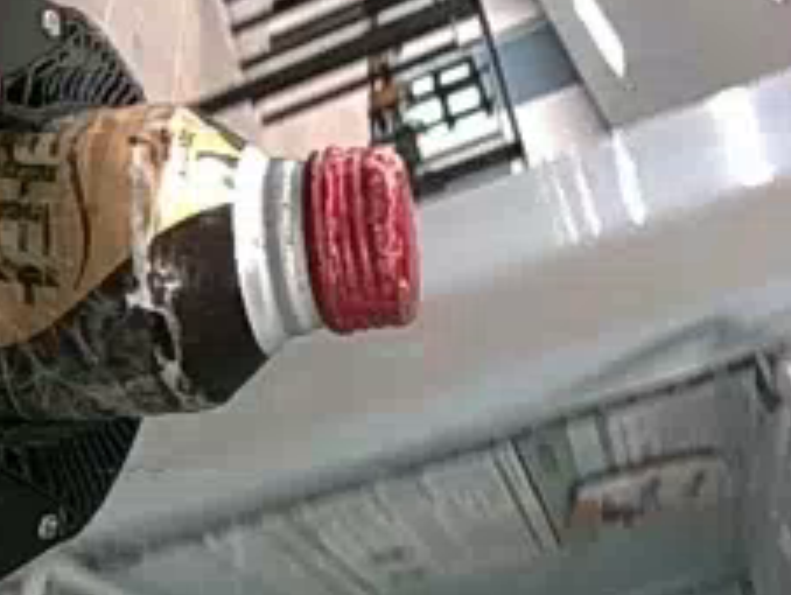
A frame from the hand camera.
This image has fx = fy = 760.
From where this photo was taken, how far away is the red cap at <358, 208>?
12.7 centimetres
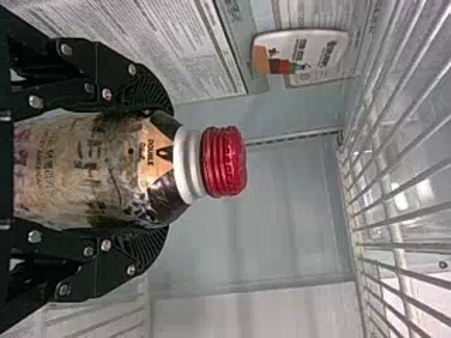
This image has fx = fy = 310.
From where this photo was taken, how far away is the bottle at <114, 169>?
13.1 centimetres
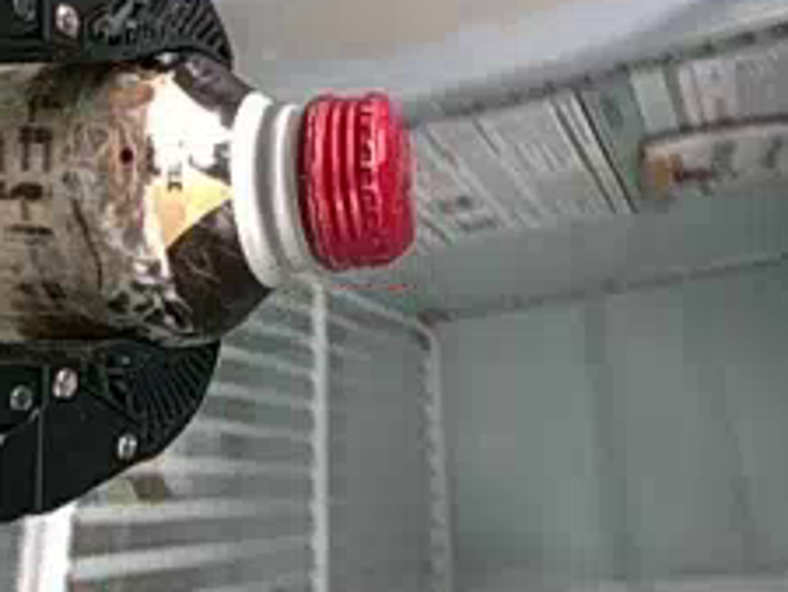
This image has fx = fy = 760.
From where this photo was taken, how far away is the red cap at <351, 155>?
13.3 centimetres
